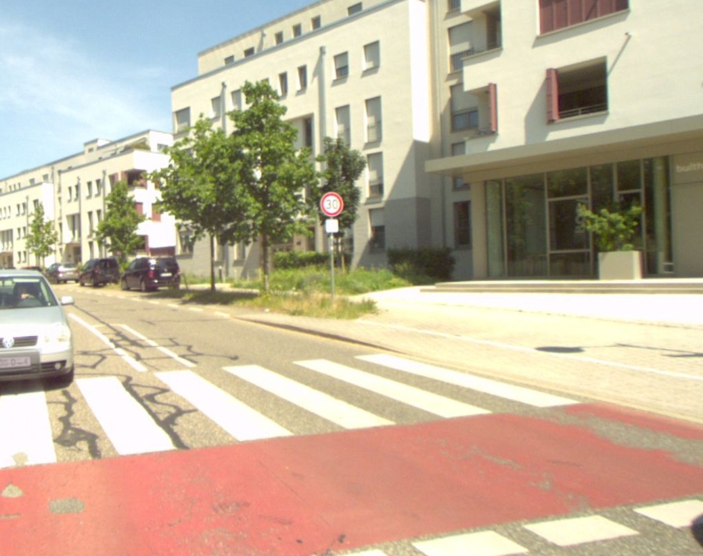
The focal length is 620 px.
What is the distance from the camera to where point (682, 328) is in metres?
13.7

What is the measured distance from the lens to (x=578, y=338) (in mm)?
12284

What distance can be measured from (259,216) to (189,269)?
82.3ft

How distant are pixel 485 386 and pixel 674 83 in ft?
52.6

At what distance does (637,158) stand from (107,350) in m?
17.0

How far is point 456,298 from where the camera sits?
66.2ft

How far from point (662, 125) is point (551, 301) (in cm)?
664

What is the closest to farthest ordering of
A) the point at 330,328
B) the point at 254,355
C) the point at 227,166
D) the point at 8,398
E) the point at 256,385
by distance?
the point at 8,398, the point at 256,385, the point at 254,355, the point at 330,328, the point at 227,166

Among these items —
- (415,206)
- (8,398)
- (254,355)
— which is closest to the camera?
(8,398)

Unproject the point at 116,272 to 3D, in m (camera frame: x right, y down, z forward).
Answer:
(-13.51, -0.31, 33.59)

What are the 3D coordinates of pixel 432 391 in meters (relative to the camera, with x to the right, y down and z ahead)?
(0.80, 1.34, 7.95)

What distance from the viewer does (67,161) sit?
61695 millimetres

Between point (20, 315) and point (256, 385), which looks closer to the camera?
point (20, 315)

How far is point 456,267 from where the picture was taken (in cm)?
3325

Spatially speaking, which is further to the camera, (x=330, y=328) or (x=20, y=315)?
(x=330, y=328)

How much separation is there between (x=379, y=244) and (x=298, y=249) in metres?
5.26

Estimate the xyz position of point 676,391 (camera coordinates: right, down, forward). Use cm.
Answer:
(329, 125, 830)

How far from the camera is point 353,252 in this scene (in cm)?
3481

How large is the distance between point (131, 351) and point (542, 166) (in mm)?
16463

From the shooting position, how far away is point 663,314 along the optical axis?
50.8ft

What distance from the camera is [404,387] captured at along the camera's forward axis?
8.09m

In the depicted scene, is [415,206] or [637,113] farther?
[415,206]

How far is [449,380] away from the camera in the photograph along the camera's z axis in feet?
28.2
